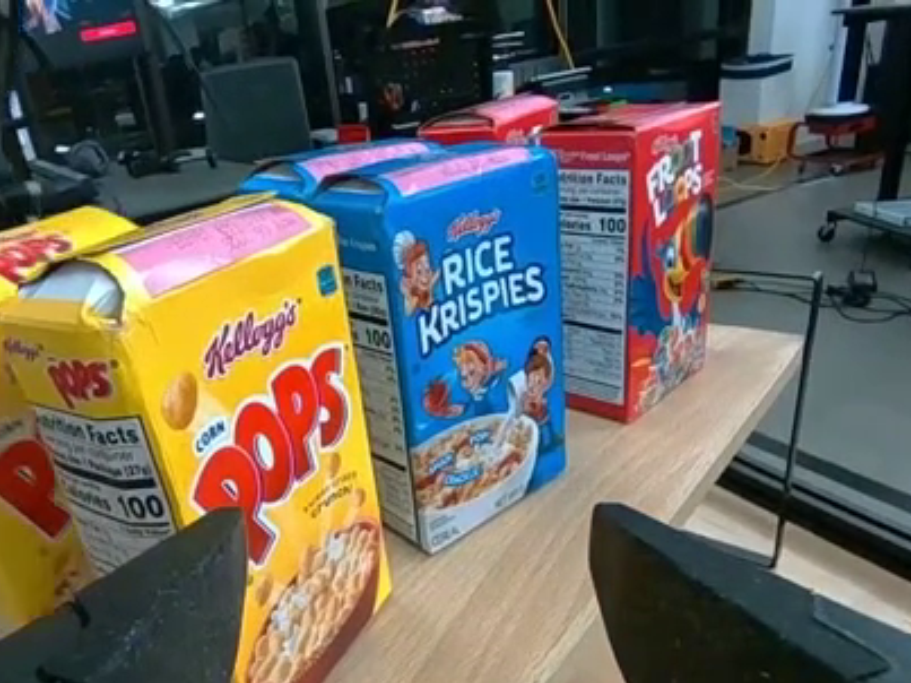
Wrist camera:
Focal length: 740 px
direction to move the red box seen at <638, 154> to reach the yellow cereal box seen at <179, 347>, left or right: left
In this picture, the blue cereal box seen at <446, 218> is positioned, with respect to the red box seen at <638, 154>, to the left.
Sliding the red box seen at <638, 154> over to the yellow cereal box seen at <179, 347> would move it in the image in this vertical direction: down.
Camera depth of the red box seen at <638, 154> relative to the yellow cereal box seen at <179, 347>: farther.
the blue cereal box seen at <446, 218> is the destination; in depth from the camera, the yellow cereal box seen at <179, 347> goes farther
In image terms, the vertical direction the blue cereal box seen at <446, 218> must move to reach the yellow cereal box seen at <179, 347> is down.
